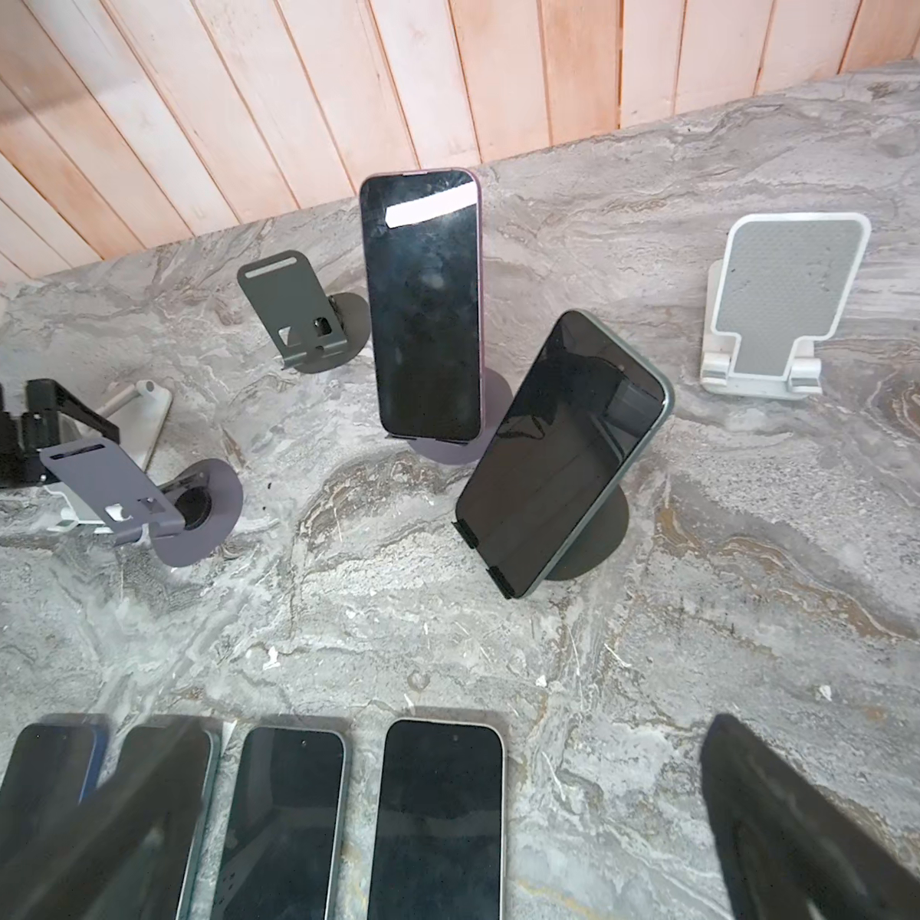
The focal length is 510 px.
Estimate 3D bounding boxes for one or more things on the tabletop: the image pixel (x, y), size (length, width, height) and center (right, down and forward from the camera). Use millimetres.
1. white phone stand: [781, 285], [70, 51, 96], [185, -77, 307] mm

